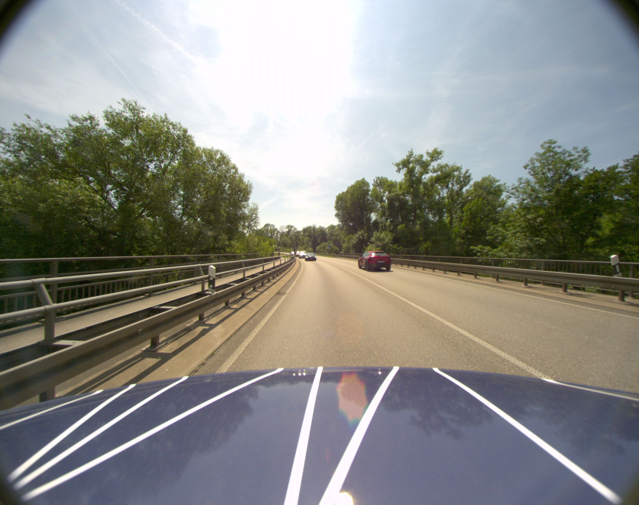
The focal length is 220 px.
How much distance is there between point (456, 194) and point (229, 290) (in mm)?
82181

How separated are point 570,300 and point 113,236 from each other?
29.0 meters

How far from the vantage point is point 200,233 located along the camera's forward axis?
57.0 feet

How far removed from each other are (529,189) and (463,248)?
45.2 metres

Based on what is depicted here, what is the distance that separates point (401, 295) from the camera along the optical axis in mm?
8341

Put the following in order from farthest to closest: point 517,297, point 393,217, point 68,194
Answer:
point 393,217 > point 68,194 > point 517,297

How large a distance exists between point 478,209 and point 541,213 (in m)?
39.7

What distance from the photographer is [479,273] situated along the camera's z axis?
10430mm

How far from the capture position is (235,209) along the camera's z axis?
23004mm

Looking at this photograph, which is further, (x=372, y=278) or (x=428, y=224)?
(x=428, y=224)

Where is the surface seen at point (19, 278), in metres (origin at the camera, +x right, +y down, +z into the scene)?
(-19.81, 1.56, 14.77)

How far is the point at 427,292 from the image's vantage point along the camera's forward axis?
8822mm

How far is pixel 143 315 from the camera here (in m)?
5.40

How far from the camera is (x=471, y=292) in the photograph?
853 cm

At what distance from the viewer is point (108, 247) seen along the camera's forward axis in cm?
1952

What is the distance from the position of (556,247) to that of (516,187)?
6.87 m

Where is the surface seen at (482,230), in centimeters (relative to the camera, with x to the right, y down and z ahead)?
(4114, -618, 5698)

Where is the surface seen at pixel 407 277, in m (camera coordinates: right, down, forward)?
(5.30, 1.36, 13.74)

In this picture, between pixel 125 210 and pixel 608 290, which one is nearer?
pixel 608 290

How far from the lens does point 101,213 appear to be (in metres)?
13.9

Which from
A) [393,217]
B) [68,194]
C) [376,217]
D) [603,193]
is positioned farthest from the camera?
[376,217]

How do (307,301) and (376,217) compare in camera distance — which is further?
(376,217)

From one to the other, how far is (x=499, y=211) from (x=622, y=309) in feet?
230
